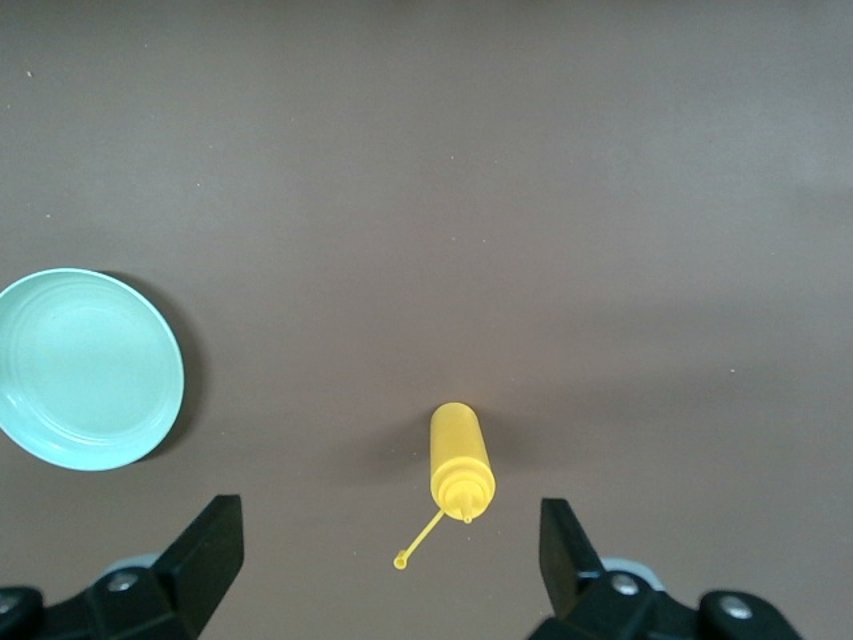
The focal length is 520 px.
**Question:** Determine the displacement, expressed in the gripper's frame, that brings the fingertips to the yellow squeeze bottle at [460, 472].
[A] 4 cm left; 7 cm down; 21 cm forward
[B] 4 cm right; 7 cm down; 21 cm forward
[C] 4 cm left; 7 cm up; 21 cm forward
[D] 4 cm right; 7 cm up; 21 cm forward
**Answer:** [B] 4 cm right; 7 cm down; 21 cm forward

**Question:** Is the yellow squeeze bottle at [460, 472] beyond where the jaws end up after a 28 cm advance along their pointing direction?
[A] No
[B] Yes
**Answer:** [A] No

